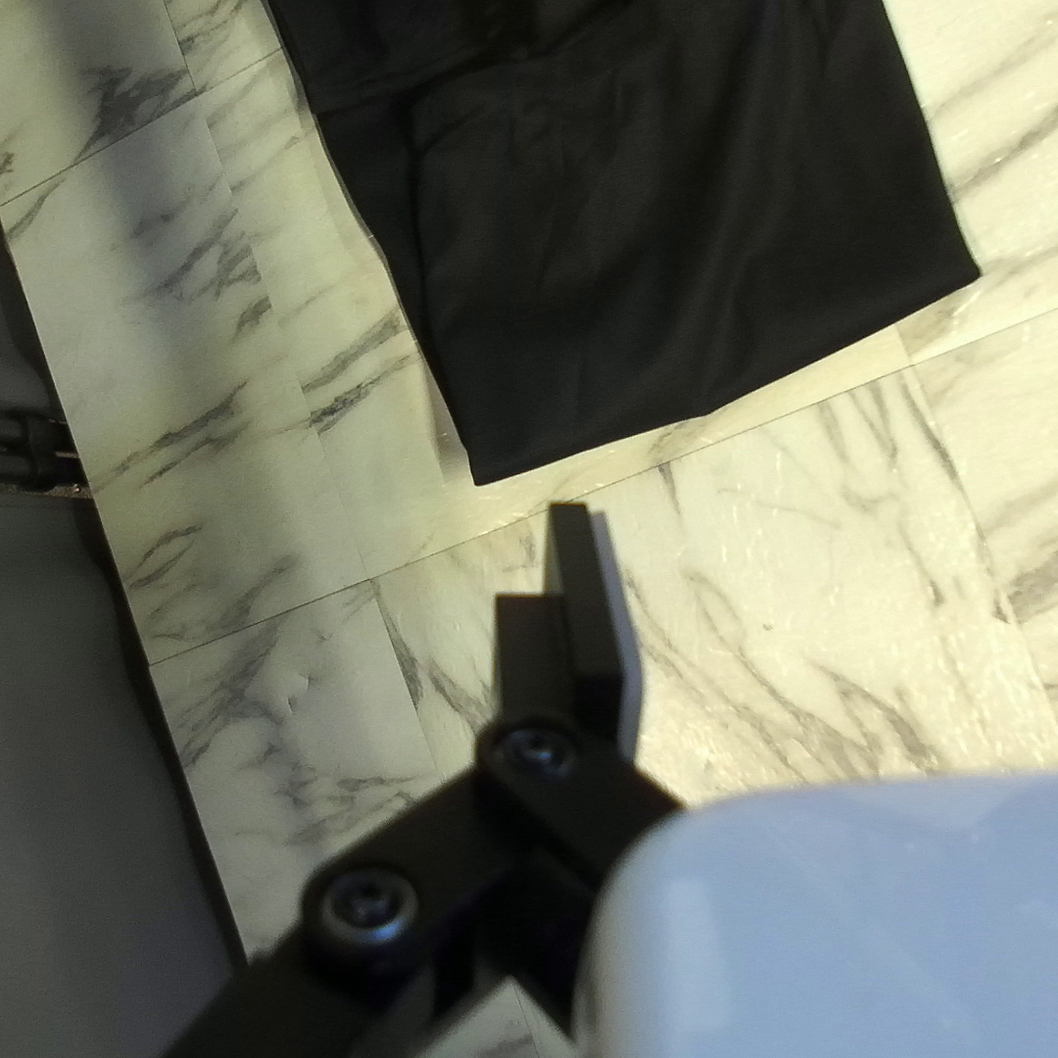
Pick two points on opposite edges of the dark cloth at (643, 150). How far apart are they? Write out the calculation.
Physical span ≈ 27.8 cm
Edge pixels: (379, 245), (901, 59)
Span in pixels = √((901 - 379)² + (245 - 59)²) = 554 px
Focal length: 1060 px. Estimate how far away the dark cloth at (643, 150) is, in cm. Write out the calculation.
Depth = focal length · physical span / span in pixels = 1060 · 27.8 / 554 = 53.2 cm
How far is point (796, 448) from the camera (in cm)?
53.7
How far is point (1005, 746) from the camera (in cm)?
51.1
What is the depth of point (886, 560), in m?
0.526
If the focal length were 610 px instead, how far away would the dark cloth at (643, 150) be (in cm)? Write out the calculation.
Depth = focal length · physical span / span in pixels = 610 · 27.8 / 554 = 30.6 cm
